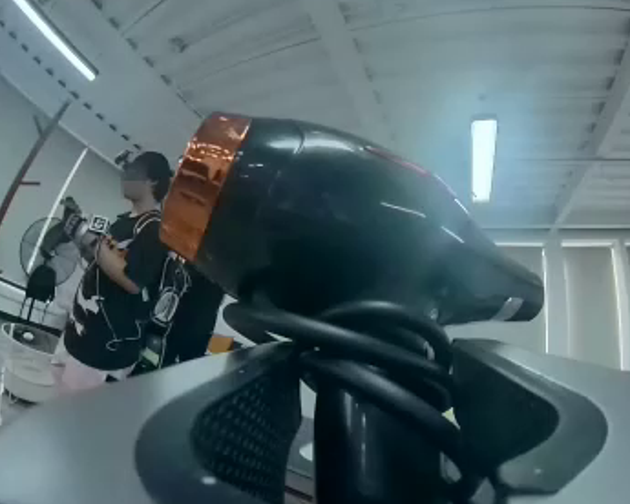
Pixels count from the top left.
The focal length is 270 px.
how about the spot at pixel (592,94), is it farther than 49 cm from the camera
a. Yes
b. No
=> a
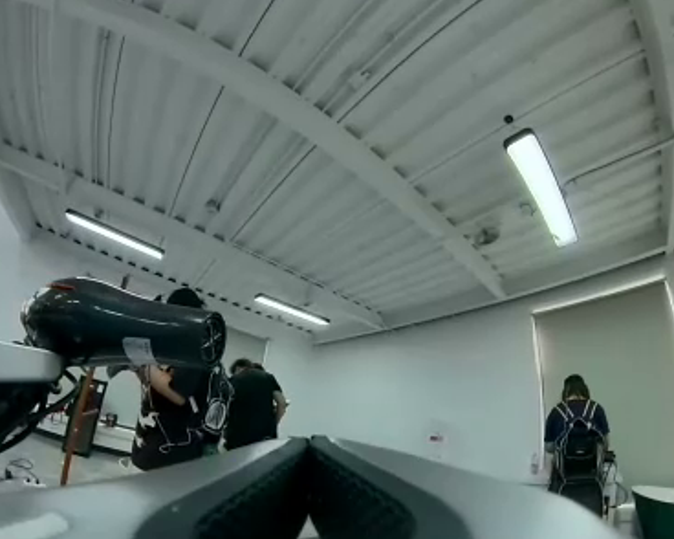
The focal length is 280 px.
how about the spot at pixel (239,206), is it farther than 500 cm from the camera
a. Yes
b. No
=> b
